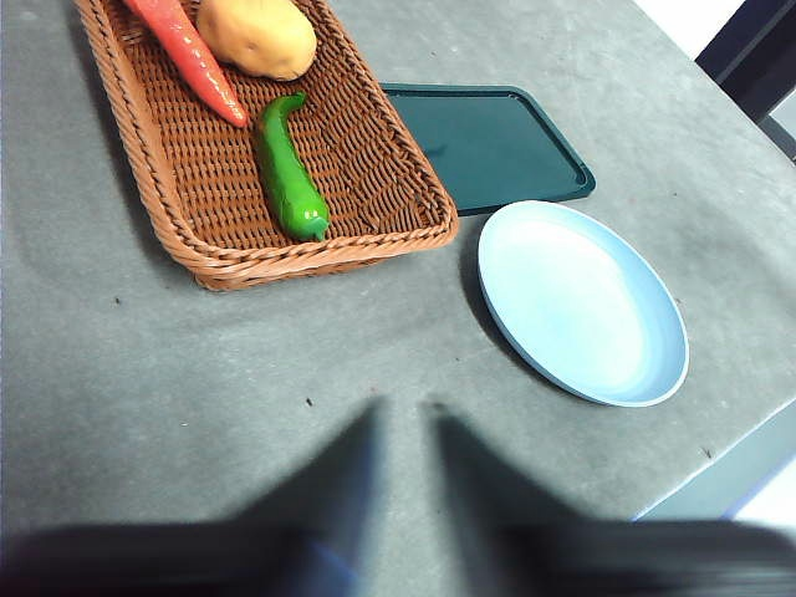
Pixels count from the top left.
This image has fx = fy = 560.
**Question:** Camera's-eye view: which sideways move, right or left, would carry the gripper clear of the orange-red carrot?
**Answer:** right

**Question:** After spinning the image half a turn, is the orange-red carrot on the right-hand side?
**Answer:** yes

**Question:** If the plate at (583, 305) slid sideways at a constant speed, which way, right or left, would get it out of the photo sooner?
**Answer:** right

